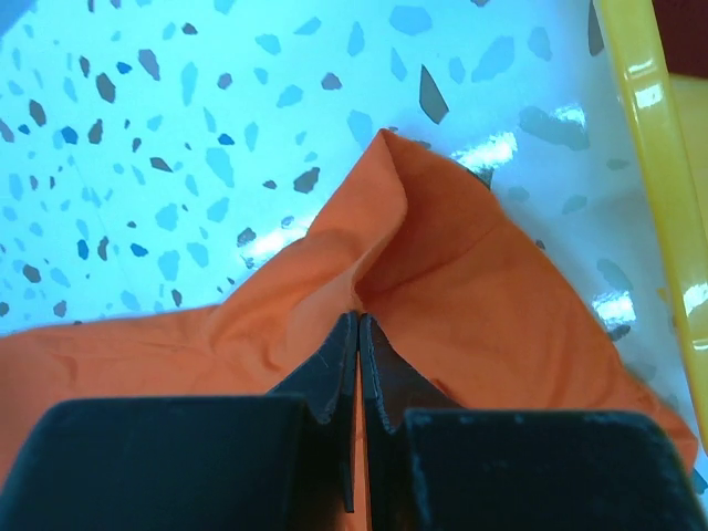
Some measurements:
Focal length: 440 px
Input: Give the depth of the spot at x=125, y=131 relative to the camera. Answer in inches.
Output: 10.9 in
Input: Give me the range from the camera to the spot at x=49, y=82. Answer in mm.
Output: 290 mm
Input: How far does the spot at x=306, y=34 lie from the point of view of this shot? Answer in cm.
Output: 21.8 cm
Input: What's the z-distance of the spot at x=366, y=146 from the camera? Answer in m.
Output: 0.222 m
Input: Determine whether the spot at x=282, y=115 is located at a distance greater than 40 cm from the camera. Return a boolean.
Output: false
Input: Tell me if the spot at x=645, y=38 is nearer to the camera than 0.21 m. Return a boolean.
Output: true
